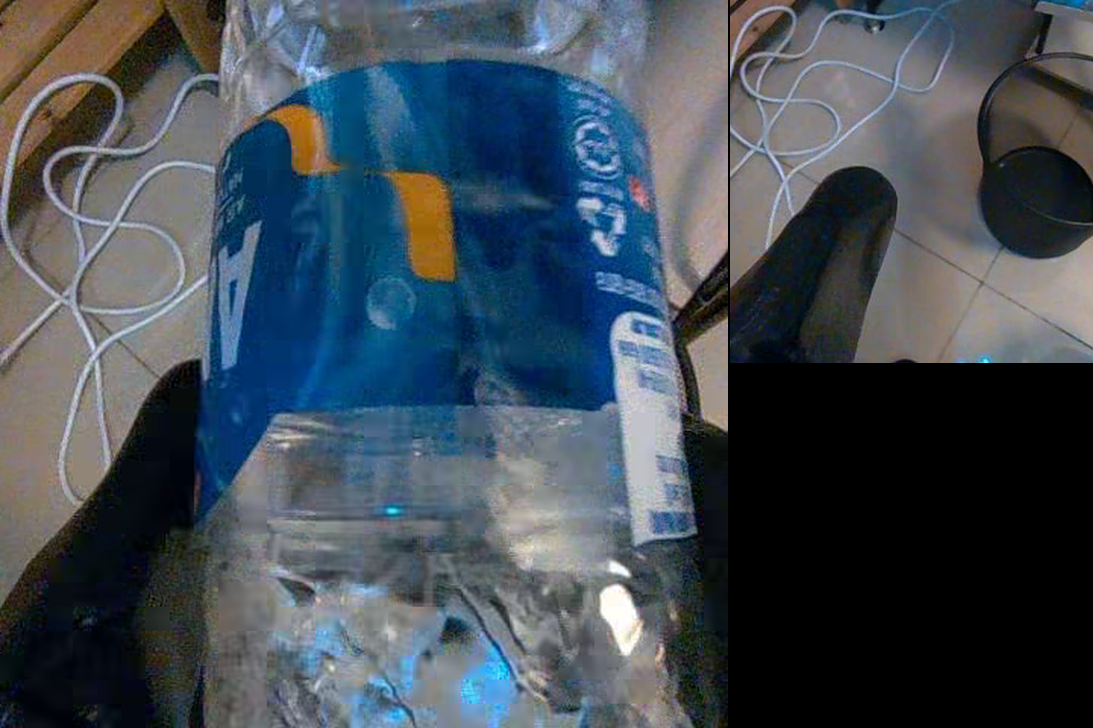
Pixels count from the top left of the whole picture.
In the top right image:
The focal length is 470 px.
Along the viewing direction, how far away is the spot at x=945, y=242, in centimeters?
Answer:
Roughly 78.3 centimeters.
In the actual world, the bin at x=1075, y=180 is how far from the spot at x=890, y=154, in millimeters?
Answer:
Roughly 328 millimeters.
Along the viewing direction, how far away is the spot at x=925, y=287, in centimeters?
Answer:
Roughly 76.1 centimeters.
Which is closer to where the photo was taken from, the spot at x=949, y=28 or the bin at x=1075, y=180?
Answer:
The bin at x=1075, y=180.
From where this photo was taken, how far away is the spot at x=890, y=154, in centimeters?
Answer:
Roughly 84.3 centimeters.
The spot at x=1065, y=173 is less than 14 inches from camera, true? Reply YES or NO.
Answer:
NO.
